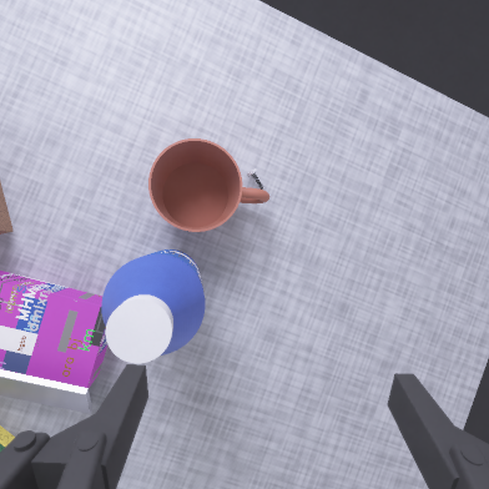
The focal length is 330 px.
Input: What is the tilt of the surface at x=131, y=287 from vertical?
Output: approximately 26°
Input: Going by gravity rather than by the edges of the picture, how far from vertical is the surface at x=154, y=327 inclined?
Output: approximately 90°
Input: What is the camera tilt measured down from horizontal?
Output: approximately 81°
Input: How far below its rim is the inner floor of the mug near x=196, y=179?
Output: approximately 0.066 metres
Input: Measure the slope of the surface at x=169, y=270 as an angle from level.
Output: approximately 64°
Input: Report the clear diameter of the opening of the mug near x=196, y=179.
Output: approximately 0.077 metres
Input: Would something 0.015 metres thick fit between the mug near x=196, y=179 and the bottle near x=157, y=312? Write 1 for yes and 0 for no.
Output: 1
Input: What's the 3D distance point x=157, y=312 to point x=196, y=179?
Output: approximately 0.223 metres
